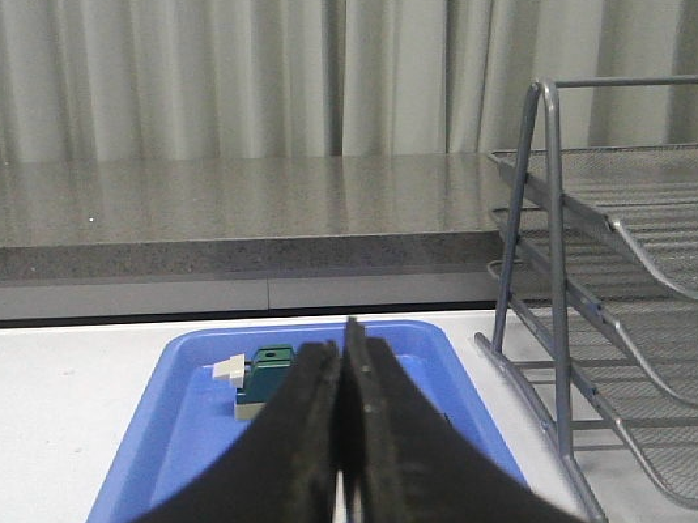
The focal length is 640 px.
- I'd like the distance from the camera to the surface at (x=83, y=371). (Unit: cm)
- 61.8 cm
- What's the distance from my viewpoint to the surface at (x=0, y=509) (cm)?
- 43.4 cm
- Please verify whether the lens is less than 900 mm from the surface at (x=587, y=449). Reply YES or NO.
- YES
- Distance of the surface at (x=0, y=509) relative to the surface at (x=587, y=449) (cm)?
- 41.5 cm
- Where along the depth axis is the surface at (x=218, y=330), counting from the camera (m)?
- 0.631 m
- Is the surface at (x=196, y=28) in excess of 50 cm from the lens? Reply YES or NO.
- YES
